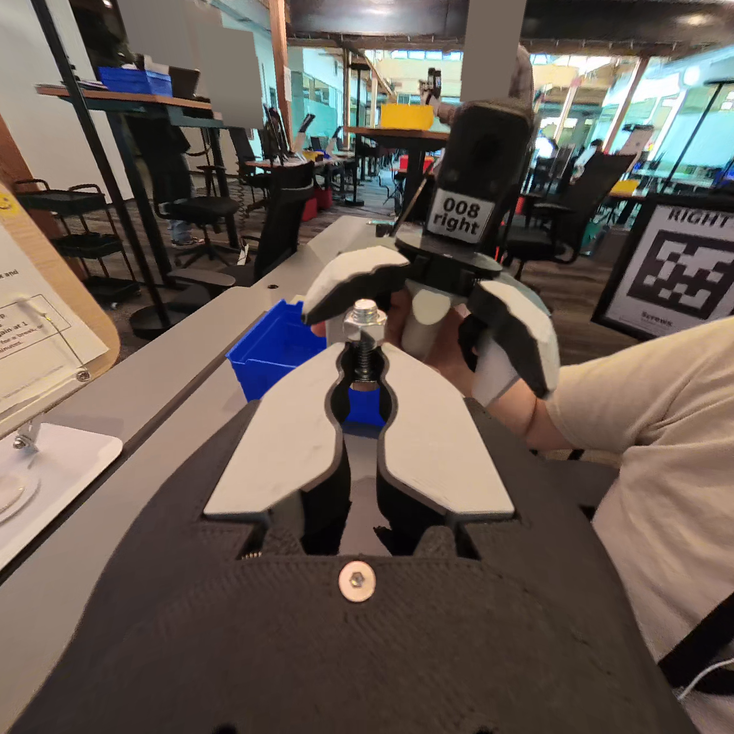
the depth at the spot at pixel (580,354)? 6.7 feet, roughly.
Depth to the spot at pixel (552,198), please. That's 11.7 feet.
distance from camera to the spot at pixel (497,122)? Roughly 0.6 feet from the viewpoint.
Could you work out the distance between the spot at pixel (310,220) and the spot at pixel (632,564)? Roughly 16.4 feet in a straight line.
i need the depth for the spot at pixel (127,223) I'd say 5.5 feet.
Is it the spot at pixel (308,458) or the spot at pixel (632,564) that's closer to the camera? The spot at pixel (308,458).
How far is the spot at pixel (310,220) from where the picture was taken? The spot at pixel (310,220) sits about 14.9 feet away.
